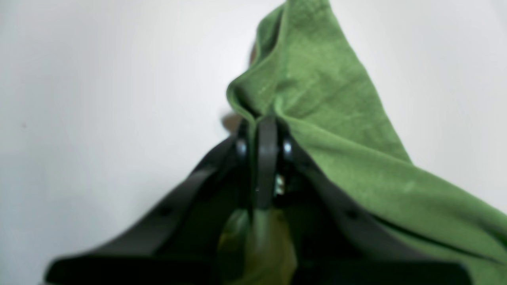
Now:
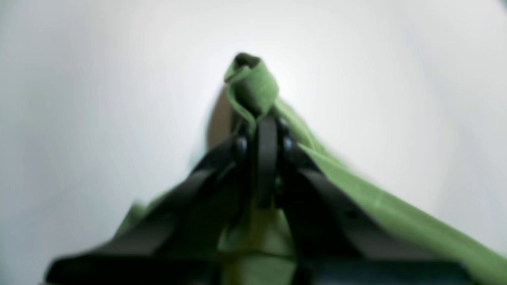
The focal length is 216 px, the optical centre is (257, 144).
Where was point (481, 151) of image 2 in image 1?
out of view
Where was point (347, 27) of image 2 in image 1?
out of view
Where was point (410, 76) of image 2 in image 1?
out of view
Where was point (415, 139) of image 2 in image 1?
out of view
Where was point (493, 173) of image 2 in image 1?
out of view
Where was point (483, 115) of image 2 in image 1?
out of view
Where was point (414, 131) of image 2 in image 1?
out of view
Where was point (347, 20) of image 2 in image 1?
out of view
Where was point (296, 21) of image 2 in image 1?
out of view
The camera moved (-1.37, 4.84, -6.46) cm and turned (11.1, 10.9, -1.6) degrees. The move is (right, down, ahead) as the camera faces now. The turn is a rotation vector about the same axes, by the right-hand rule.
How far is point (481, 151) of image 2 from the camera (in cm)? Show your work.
Match in image 1: out of view, so can't triangulate
Estimated depth ≈ 22.9 cm
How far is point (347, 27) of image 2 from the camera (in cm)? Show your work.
Match in image 1: out of view, so can't triangulate
Estimated depth ≈ 21.5 cm
